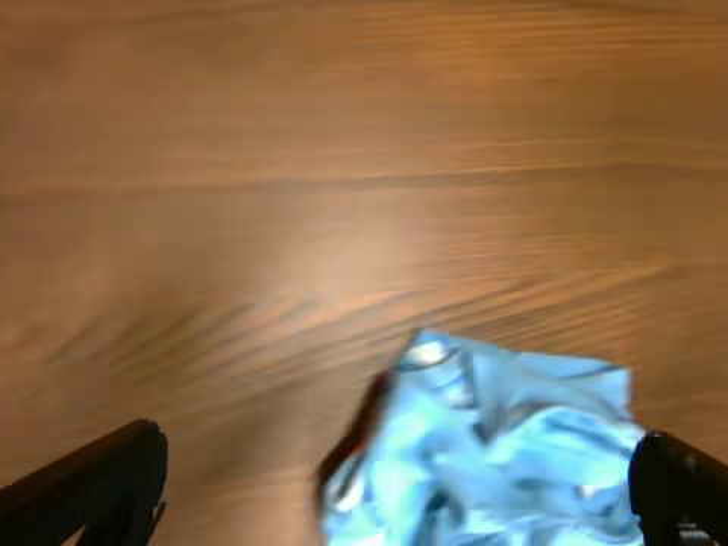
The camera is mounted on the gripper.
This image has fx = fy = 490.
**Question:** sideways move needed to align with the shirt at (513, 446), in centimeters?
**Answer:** right by 8.0

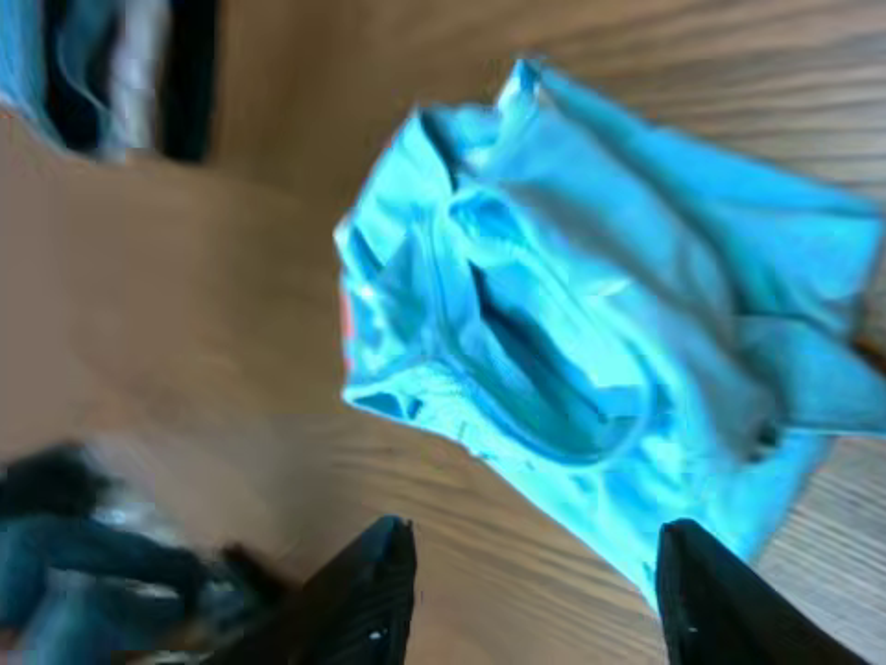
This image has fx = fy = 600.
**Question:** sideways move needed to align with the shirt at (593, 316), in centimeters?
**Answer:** right by 2.1

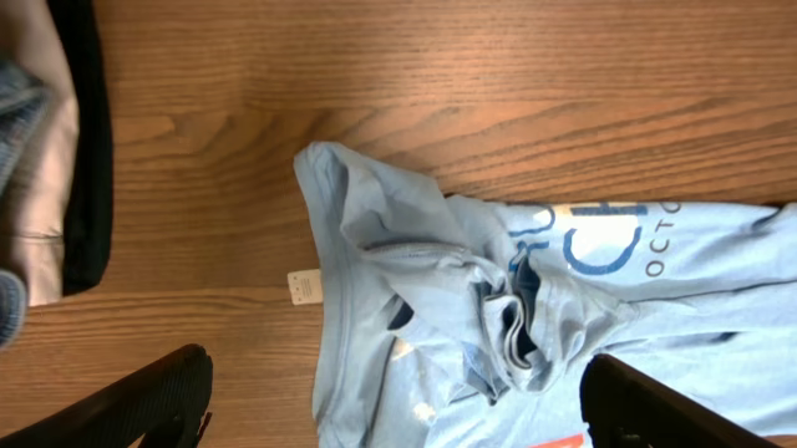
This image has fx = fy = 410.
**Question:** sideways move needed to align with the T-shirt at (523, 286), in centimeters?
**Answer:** right by 8.9

